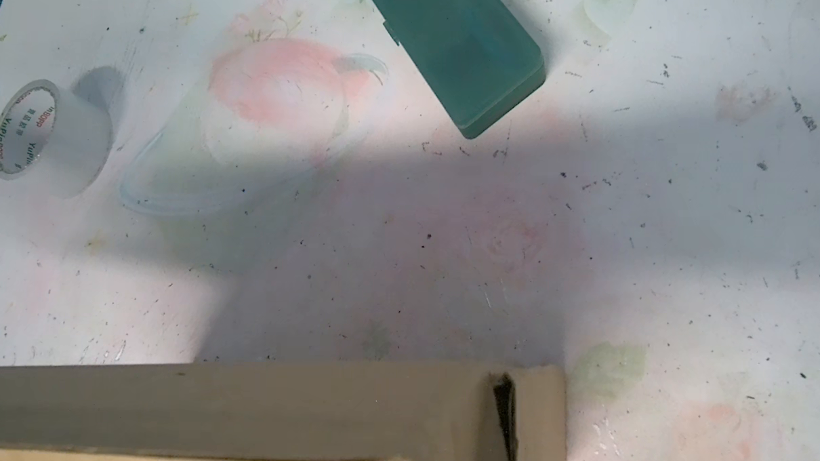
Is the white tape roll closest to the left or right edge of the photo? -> left
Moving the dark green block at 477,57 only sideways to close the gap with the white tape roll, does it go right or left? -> left
